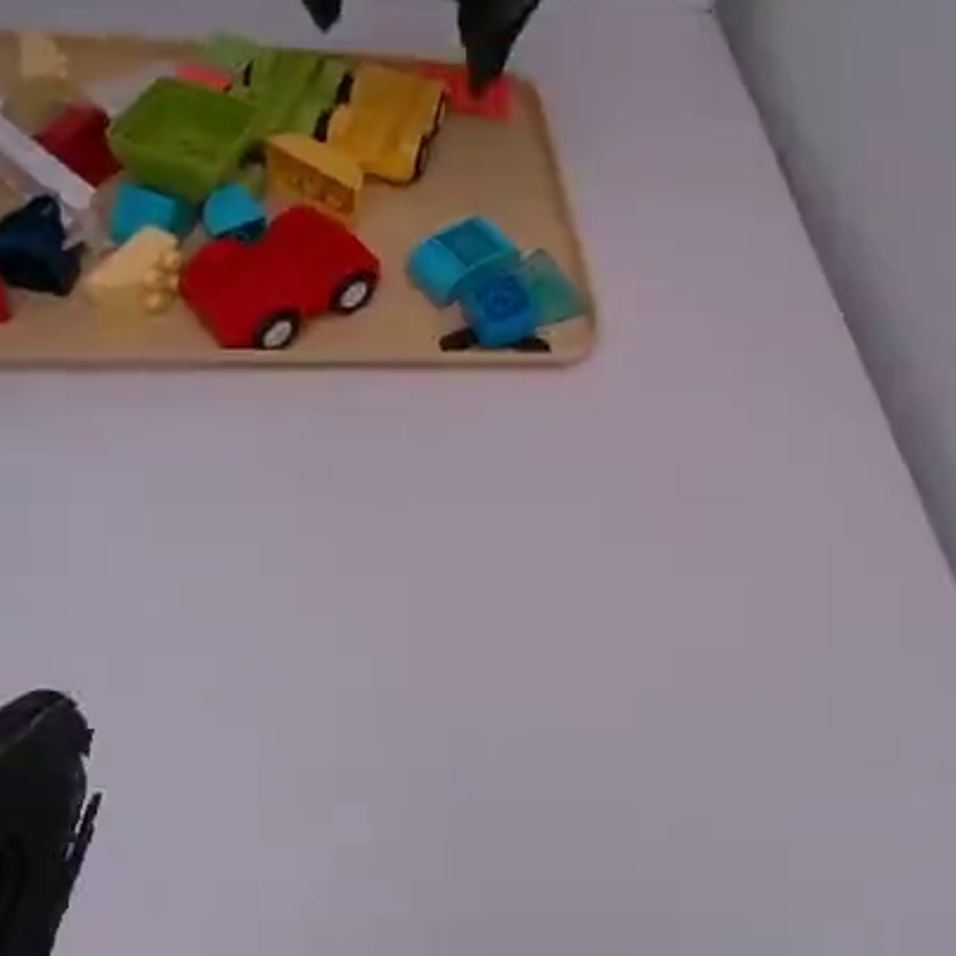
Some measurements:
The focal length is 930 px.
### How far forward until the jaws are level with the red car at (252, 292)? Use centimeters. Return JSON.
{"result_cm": 37.0}

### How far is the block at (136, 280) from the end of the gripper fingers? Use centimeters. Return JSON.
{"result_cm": 41.7}

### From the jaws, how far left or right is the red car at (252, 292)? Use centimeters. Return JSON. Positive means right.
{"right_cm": -13.9}

